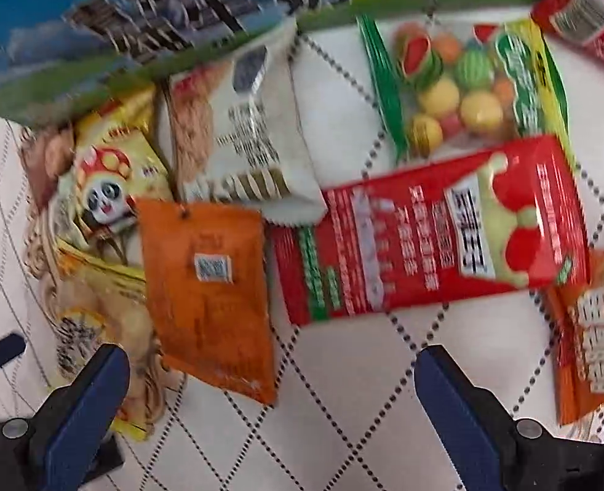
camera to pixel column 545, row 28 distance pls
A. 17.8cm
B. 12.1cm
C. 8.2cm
B.
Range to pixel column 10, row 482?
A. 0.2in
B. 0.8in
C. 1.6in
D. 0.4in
C.
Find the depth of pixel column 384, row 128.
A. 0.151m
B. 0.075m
A.
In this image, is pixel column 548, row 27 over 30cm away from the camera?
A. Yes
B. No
B.
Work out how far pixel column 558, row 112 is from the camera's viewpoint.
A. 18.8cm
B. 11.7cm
B.
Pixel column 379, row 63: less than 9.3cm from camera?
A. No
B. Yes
A.
